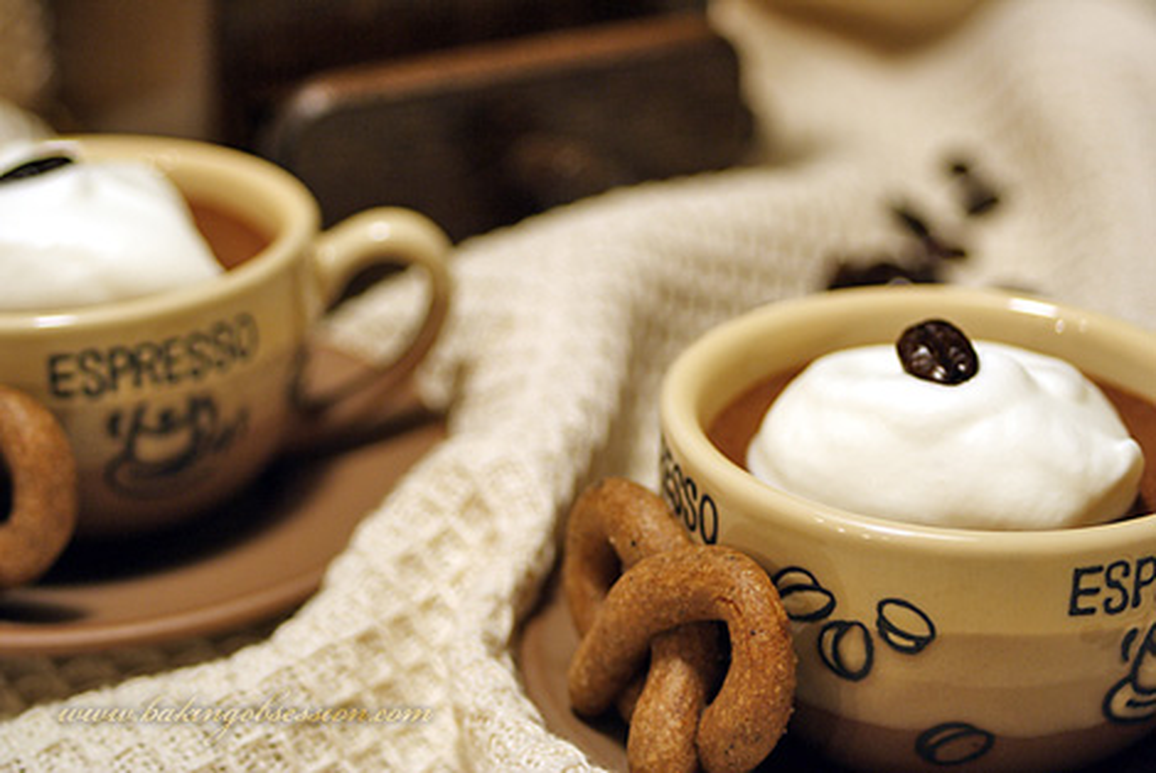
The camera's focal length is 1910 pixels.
### How wide should I open the fingers to get around the espresso cup handle?
1.9 centimetres

### depth check: the espresso cup handle vs the swirl of whipped cream @ (950, 441), which is farther
the espresso cup handle

### What's the 3D distance the swirl of whipped cream @ (950, 441) to the espresso cup handle @ (335, 276)?
11.0 centimetres

### Can u tell how long the espresso cup handle is
3.8 centimetres

### How long is the swirl of whipped cream @ (950, 441) in actual size?
4.5 centimetres

